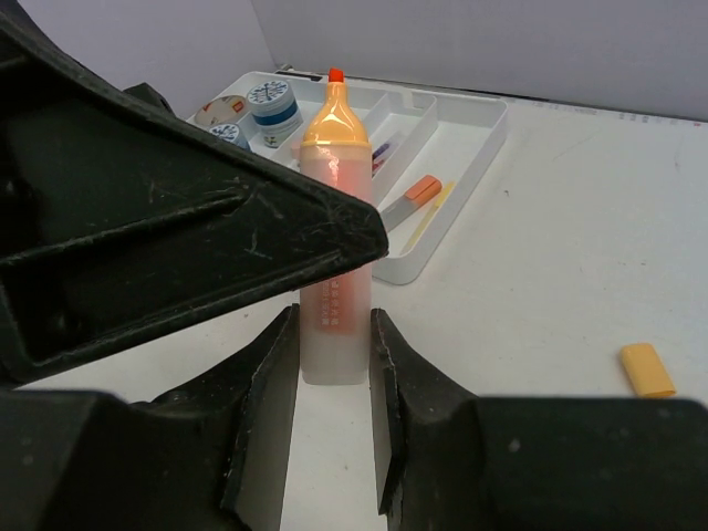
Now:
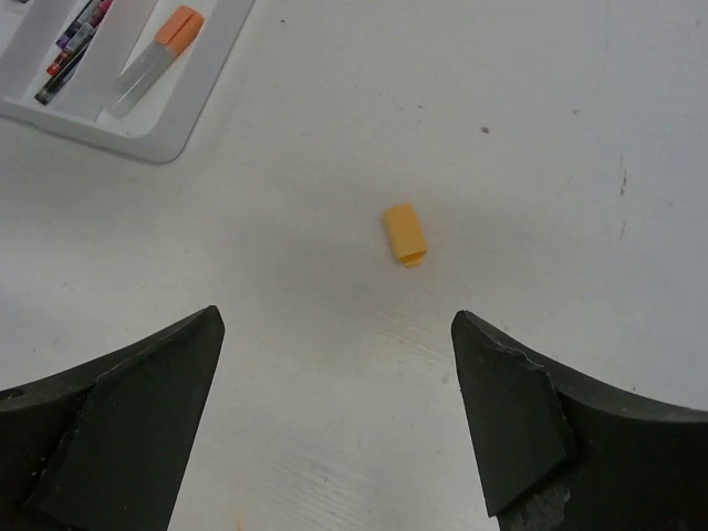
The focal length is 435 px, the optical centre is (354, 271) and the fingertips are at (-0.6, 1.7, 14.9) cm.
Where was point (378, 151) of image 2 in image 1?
[605, 296]
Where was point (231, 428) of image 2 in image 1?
out of view
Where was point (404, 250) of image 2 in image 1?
[648, 388]
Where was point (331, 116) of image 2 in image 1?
[554, 263]
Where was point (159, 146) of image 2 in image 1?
[399, 271]
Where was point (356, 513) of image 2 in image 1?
out of view
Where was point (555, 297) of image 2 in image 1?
out of view
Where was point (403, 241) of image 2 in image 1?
[646, 379]
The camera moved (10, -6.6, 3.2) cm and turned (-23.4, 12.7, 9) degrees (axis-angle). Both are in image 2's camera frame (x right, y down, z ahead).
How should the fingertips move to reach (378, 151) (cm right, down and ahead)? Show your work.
Match in image 1: (605, 296)
Lens distortion: small
With the camera's turn undone = (605, 296) rotated by (23.4, -12.7, -9) degrees = (489, 86)
Parallax in x = 489 - 378 = 111 px
Pixels from centre = 489 - 354 = 135 px
Depth = (focal length * move right - pixels from centre * move ahead) / parallax = (435 * 10 - 135 * 3.2) / 111 = (4350 - 432) / 111 = 3918 / 111 = 35.3 cm
Right of the camera = (x - centre x) * depth / focal length = (378 - 354) * 35.3 / 435 = 1.9 cm
Down from the camera = (y - centre y) * depth / focal length = (151 - 271) * 35.3 / 435 = -9.7 cm
Offset = (right, down, depth) - fingertips = (1.9, -9.7, 35.3) - (-0.6, 1.7, 14.9) = (2.5, -11.4, 20.4) cm
Between the fingers? no
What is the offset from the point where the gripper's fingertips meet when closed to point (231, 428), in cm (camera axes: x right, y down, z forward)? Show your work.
Match in image 1: out of view, so can't triangulate
Estimated depth ≈ 30.7 cm
Right of the camera = (x - centre x) * depth / focal length = (231 - 354) * 30.7 / 435 = -8.7 cm
Down from the camera = (y - centre y) * depth / focal length = (428 - 271) * 30.7 / 435 = 11.1 cm
Offset = (right, down, depth) - fingertips = (-8.7, 11.1, 30.7) - (-0.6, 1.7, 14.9) = (-8.1, 9.4, 15.8) cm
Between the fingers? no
